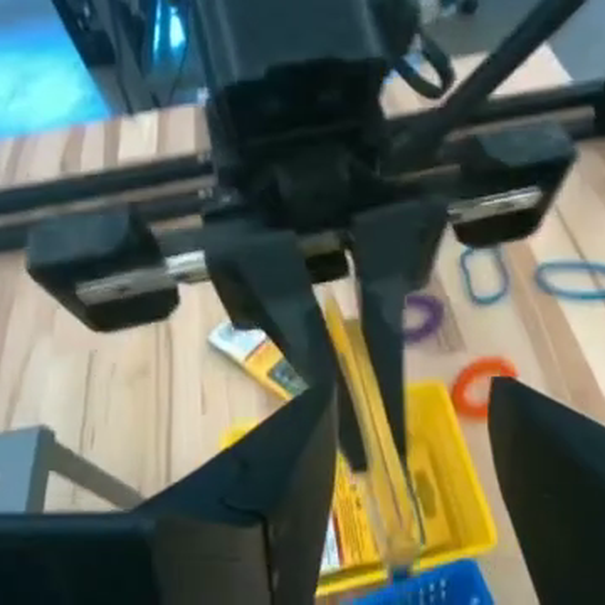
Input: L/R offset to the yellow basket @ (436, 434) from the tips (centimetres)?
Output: Estimate: 3.5 cm right.
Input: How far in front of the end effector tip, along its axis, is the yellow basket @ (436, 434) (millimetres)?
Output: Roughly 230 mm ahead of the tips.
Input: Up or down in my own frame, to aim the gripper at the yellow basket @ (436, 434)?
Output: You'd move down.
